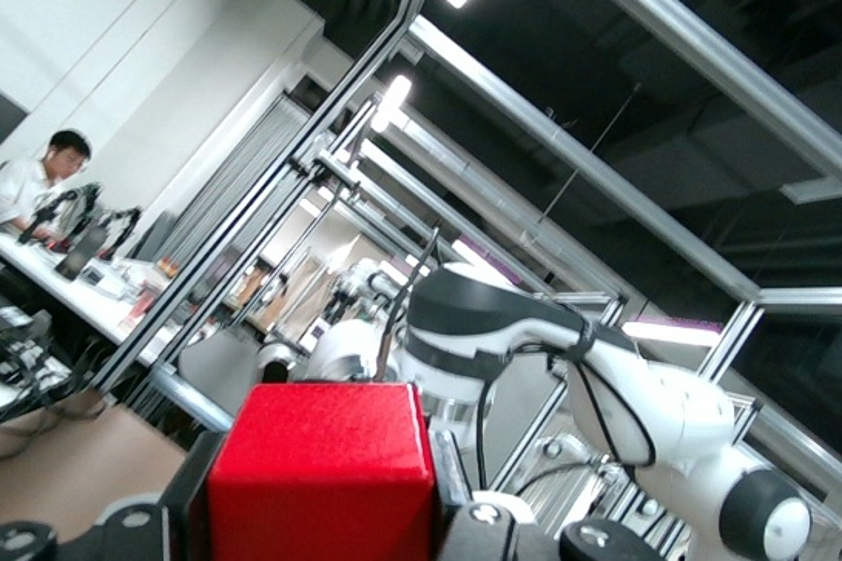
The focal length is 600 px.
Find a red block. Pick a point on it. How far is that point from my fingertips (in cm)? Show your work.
Where the fingertips would meet: pixel (325, 462), depth ≈ 16.4 cm
Red block: pixel (321, 475), depth ≈ 12.6 cm
Ahead = object depth − fingertip depth = 12.6 − 16.4 = -3.8 cm
Right of the fingertips ≈ 0.2 cm
Down from the fingertips ≈ -1.2 cm
Straight-line distance = √(ahead² + right² + down²) = √((-3.8)² + 0.2² + (-1.2)²) = 4.0 cm
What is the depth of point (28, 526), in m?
0.108
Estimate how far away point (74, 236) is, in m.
2.227
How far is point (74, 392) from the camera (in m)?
1.215
